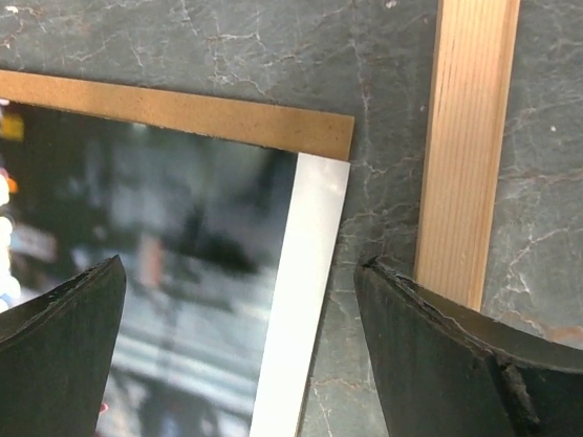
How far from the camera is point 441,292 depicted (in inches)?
5.80

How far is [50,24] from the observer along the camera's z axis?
0.164m

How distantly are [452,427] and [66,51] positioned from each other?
0.173 m

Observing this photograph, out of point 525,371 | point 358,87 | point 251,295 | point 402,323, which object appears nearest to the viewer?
point 525,371

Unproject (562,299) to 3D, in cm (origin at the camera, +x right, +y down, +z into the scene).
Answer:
(8.1, 2.4, 14.5)

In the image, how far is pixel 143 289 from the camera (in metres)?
0.176

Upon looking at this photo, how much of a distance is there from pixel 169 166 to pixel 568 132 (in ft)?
0.412

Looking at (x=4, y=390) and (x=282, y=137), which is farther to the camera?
(x=282, y=137)

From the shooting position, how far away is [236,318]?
0.557 ft

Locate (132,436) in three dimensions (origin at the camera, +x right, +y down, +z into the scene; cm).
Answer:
(-7.0, 9.7, 19.4)

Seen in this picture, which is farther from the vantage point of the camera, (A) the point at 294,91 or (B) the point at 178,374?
(B) the point at 178,374

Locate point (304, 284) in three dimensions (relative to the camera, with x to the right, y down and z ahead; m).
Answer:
(0.004, 0.023, 0.161)

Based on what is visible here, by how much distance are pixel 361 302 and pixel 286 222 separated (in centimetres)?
3.6

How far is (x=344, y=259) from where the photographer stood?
158 mm

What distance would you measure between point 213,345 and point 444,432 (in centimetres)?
10.5

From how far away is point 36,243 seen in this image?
0.602 feet

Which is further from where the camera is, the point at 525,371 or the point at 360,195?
the point at 360,195

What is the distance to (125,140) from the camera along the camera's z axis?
0.540ft

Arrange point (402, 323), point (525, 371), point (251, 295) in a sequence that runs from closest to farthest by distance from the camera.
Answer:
1. point (525, 371)
2. point (402, 323)
3. point (251, 295)

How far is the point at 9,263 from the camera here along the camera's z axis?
189mm

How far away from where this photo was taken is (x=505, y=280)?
14.7 centimetres

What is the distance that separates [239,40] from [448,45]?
6.5 cm

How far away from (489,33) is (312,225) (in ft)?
0.249
